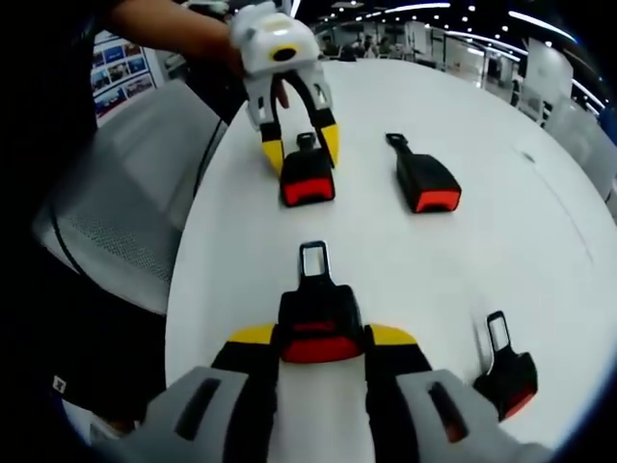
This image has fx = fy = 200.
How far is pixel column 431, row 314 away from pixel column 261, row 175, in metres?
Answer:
0.234
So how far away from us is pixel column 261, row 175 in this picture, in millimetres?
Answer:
241
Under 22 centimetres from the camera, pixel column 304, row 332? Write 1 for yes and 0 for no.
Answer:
1
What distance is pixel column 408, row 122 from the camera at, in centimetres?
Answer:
29.1
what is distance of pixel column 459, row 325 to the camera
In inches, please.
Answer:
4.3
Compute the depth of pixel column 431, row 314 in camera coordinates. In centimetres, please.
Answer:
12.0
